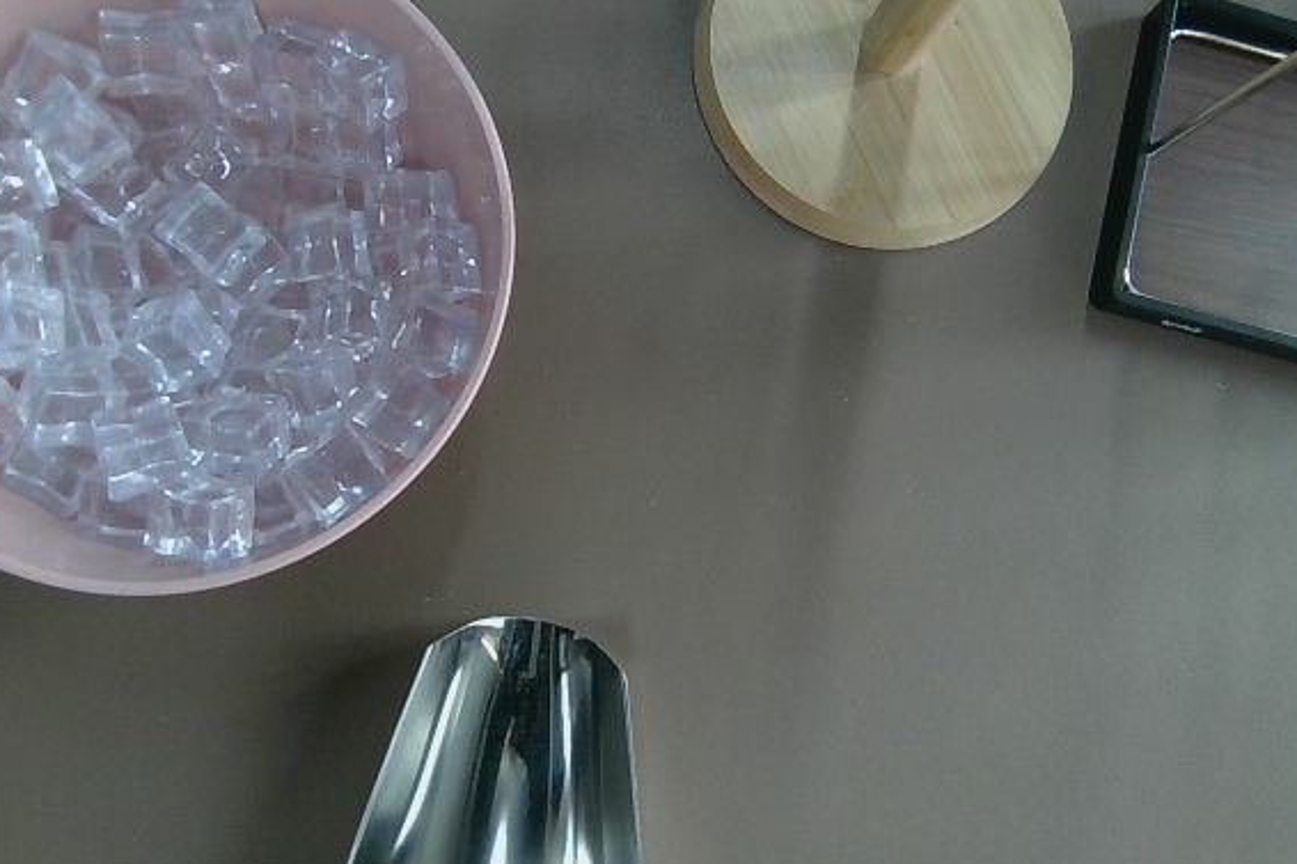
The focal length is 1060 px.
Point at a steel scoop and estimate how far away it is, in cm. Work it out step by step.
Location: (498, 835)
Edges: (376, 783), (633, 783)
Size in the image = 633 - 376 = 257 px
Physical size ≈ 8.3 cm
Distance from the camera = focal length * physical size / size in the image = 1060 * 8.3 / 257 = 34.2 cm
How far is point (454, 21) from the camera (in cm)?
41.1
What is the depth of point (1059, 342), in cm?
40.7
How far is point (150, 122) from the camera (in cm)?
35.2
